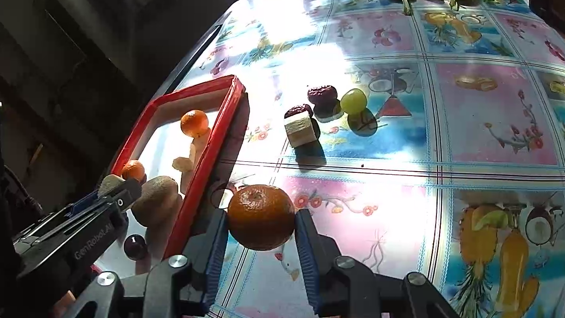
> Is the brown fruit at (261,213) less than 2cm wide from edge to edge? True or false?
False.
> To get to the green grape at (353,101), which way along the depth axis does the brown fruit at (261,213) move, closer to the camera or farther from it?
Farther.
> For the brown fruit at (261,213) to reach the green grape at (353,101), which vertical direction in the image does it need to move?
Up.
> From the camera's view, to reach the brown fruit at (261,213), which way must the green grape at (353,101) travel horizontally?
Left.
